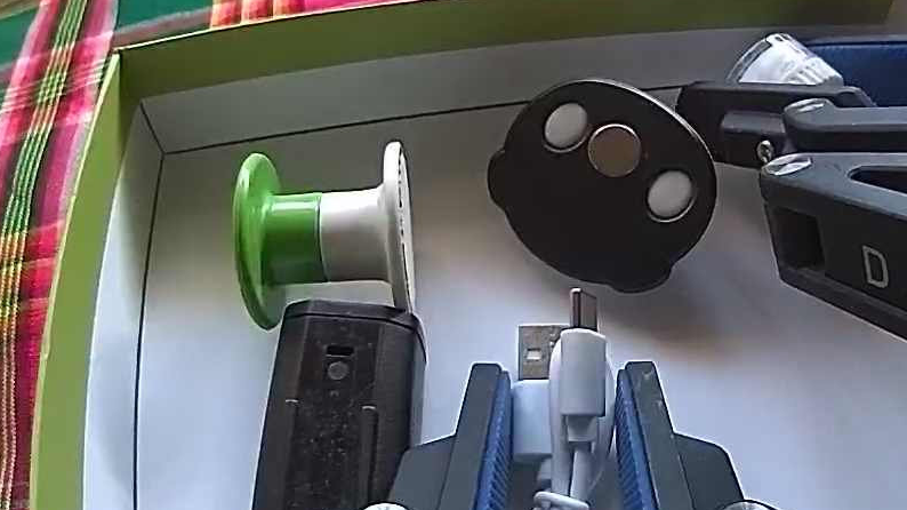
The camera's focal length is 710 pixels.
A grasp on the round black disc requires a jaw opening of about 1.8 inches.
From the lens, the flat box is about 4.6 inches away.
Looking at the round black disc and the black block, the one further back is the round black disc.
